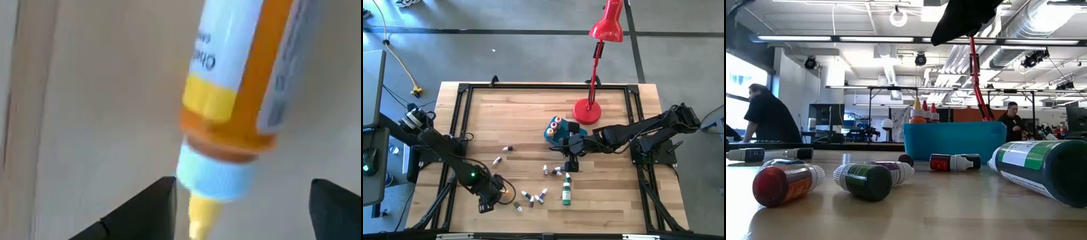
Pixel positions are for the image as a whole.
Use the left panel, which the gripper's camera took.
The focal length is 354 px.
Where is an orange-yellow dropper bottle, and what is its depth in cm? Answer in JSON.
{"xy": [247, 57], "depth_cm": 10.2}
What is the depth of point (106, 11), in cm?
12.1
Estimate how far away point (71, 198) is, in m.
0.145
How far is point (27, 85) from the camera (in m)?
0.125
